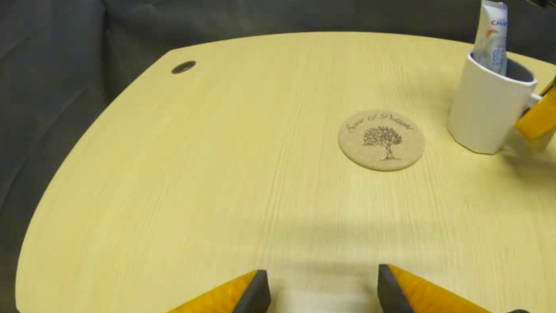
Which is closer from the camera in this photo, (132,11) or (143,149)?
(143,149)

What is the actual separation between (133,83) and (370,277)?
65.0cm

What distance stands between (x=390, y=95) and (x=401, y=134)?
3.70 inches

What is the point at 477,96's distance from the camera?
19.3cm

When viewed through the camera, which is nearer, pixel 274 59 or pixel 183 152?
pixel 183 152

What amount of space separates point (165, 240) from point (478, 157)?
0.353 metres

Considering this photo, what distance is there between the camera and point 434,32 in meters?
0.521

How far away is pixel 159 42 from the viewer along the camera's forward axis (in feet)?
2.345

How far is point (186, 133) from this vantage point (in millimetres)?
345

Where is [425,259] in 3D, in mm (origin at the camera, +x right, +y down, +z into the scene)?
(118, 96, 169)

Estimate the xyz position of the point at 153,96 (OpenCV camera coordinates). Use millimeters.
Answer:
(-250, -135, 457)

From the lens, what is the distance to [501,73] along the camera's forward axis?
0.180 meters

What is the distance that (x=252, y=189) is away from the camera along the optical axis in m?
0.255

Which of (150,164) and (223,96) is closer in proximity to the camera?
(150,164)

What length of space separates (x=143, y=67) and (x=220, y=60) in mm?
474

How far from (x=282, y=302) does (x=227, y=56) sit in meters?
0.517

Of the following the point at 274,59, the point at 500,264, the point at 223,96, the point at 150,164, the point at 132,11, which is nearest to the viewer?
the point at 500,264

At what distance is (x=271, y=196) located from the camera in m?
0.245

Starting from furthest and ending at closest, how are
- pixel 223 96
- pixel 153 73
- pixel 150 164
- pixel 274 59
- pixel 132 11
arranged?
pixel 132 11 → pixel 153 73 → pixel 274 59 → pixel 223 96 → pixel 150 164

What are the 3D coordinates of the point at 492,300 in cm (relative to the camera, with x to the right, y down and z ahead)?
(17.2, 13.6, 12.2)

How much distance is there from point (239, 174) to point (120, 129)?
0.287 metres

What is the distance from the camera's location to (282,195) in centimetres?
24.3

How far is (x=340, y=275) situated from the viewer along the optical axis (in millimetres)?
178
